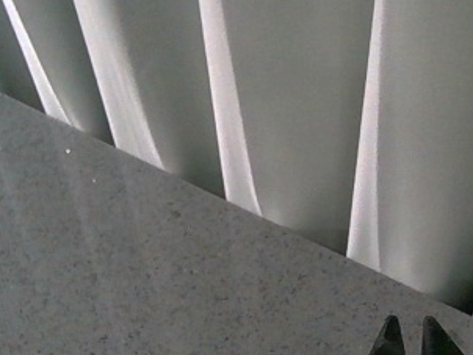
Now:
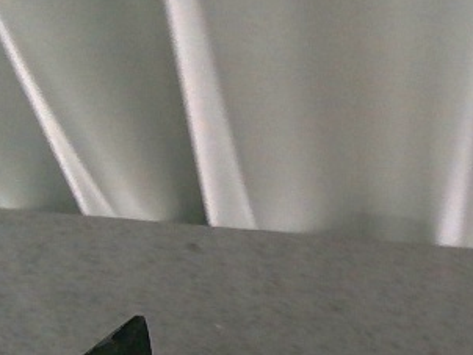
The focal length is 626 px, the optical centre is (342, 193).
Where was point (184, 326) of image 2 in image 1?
out of view
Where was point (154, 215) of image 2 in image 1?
[420, 284]
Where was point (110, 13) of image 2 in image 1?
out of view
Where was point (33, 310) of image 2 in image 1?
[287, 348]
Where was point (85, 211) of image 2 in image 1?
[351, 255]
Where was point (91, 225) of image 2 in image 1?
[354, 272]
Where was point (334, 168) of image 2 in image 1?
out of view
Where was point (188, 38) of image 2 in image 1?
out of view
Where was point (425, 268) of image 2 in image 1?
out of view
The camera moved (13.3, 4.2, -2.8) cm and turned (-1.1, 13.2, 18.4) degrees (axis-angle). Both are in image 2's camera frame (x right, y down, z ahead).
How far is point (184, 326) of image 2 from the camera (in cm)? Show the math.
Match in image 1: out of view, so can't triangulate
Depth ≈ 47.1 cm
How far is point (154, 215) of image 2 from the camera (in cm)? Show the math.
Match in image 1: (420, 284)
Lens distortion: small
With the camera's turn undone = (420, 284) rotated by (1.1, -13.2, -18.4) degrees = (300, 265)
Shift in x = 300 - 154 = 146 px
Pixels from centre = 300 - 342 = -42 px
Depth = (focal length · move right - pixels from centre · move ahead) / shift = (626 · 13.3 - (-42) · (-2.8)) / 146 = (8325.8 - 117.6) / 146 = 8208.2 / 146 = 56.2 cm
